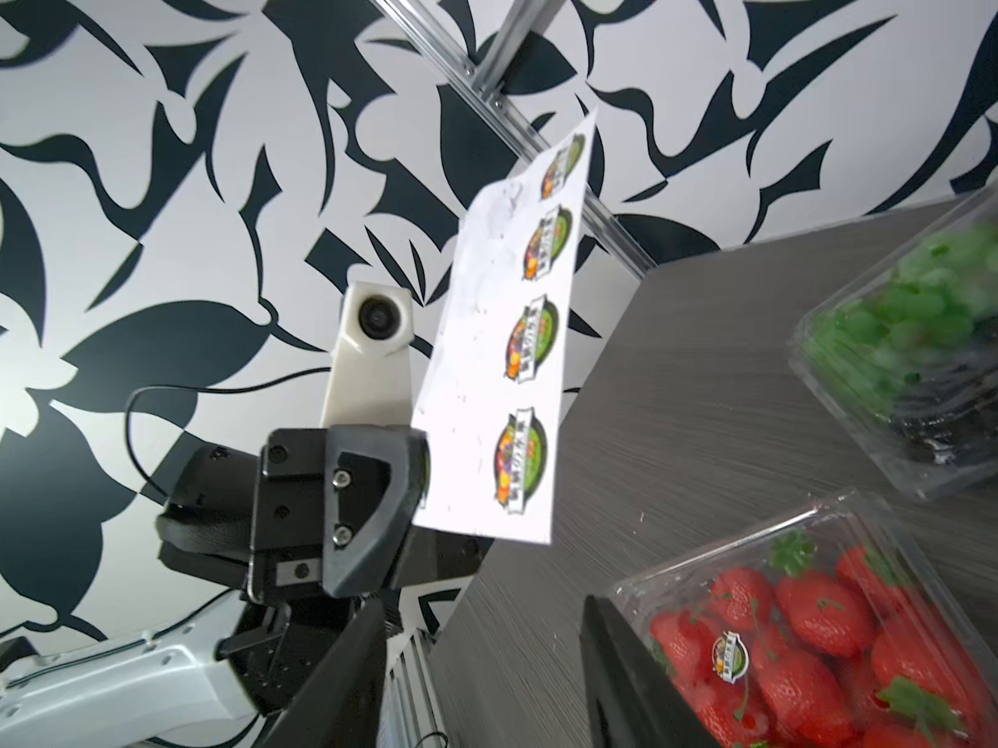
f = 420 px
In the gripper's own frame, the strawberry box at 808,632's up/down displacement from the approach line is 14.7 centimetres down.
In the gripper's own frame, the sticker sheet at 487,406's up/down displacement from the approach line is 3.2 centimetres up.
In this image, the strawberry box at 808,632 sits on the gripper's right.
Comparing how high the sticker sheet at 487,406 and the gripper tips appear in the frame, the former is higher.
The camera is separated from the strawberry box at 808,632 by 24.6 centimetres.
